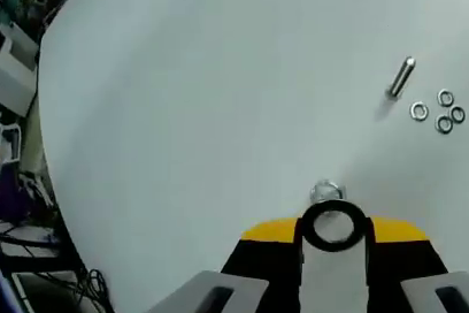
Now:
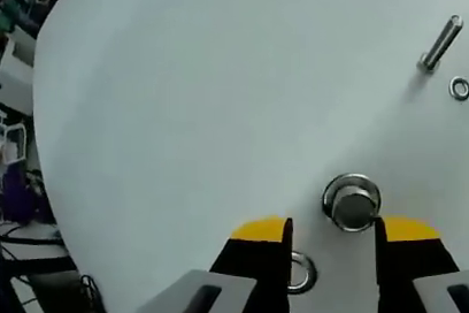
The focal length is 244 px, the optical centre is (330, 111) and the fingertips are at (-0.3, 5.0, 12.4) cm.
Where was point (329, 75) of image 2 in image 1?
[314, 100]
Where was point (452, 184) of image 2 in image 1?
[412, 191]
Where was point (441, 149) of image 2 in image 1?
[403, 161]
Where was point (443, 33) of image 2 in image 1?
[401, 70]
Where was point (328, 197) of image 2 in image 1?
[311, 202]
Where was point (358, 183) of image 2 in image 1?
[336, 189]
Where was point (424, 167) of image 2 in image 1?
[389, 176]
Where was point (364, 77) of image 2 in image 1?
[342, 102]
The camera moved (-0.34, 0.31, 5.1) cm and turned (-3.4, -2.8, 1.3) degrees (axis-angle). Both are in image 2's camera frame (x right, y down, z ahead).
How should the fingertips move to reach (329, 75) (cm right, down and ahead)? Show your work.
Match in image 1: (314, 100)
Lens distortion: small
Corrected for the turn = (314, 100) rotated by (3.4, 2.8, -1.3) degrees = (325, 86)
Disparity in y = 86 − 75 = 11 px
Pixels from centre = 86 − 111 = -25 px
Depth = (focal length × move down − pixels from centre × move ahead) / disparity = (244 × 0.31 − (-25) × 5.1) / 11 = (75.64 − (-127.5)) / 11 = 203.14 / 11 = 18.5 cm
Right of the camera = (x − centre x) × depth / focal length = (329 − 330) × 18.5 / 244 = -0.1 cm
Down from the camera = (y − centre y) × depth / focal length = (75 − 111) × 18.5 / 244 = -2.7 cm
From the fingertips = (right, down, depth) − fingertips = (-0.1, -2.7, 18.5) − (-0.3, 5.0, 12.4) = (0.2, -7.7, 6.1) cm
Between the fingers? no
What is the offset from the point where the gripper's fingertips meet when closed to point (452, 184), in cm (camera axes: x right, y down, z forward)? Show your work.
Match in image 1: (412, 191)
Lens distortion: too large to triangulate
Depth ≈ 15.4 cm
Right of the camera ≈ 8.8 cm
Down from the camera ≈ 5.3 cm
From the fingertips = (right, down, depth) − fingertips = (8.8, 5.3, 15.4) − (-0.3, 5.0, 12.4) = (9.1, 0.3, 3.0) cm
Between the fingers? no
